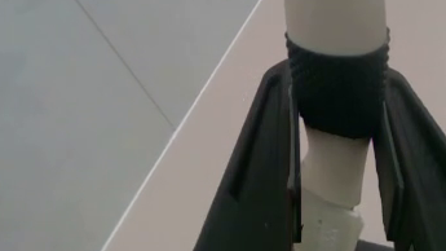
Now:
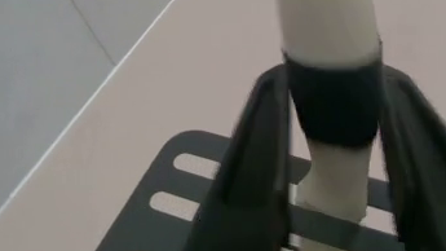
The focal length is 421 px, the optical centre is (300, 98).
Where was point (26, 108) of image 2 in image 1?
[105, 176]
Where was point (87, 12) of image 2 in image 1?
[148, 86]
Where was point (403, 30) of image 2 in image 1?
[431, 75]
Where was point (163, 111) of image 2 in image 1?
[219, 169]
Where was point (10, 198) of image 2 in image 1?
out of view
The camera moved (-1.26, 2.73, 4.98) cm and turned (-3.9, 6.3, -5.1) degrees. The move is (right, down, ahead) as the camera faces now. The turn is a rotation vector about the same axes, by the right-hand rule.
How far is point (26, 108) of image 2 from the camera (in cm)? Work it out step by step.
In image 1: (105, 176)
Lens distortion: small
Corrected for the turn = (105, 176) rotated by (3.9, -6.3, 5.1) degrees = (42, 130)
Parallax in y = 130 - 108 = 22 px
Pixels from centre = 130 - 98 = 32 px
Depth = (focal length * move down - pixels from centre * move ahead) / parallax = (421 * 2.73 - 32 * 4.98) / 22 = (1149.33 - 159.36) / 22 = 989.97 / 22 = 45.0 cm
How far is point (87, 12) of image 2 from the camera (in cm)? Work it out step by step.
In image 1: (148, 86)
Lens distortion: small
Corrected for the turn = (148, 86) rotated by (3.9, -6.3, 5.1) degrees = (95, 40)
Parallax in y = 40 - 12 = 28 px
Pixels from centre = 40 - 98 = -58 px
Depth = (focal length * move down - pixels from centre * move ahead) / parallax = (421 * 2.73 - (-58) * 4.98) / 28 = (1149.33 - (-288.84)) / 28 = 1438.17 / 28 = 51.4 cm
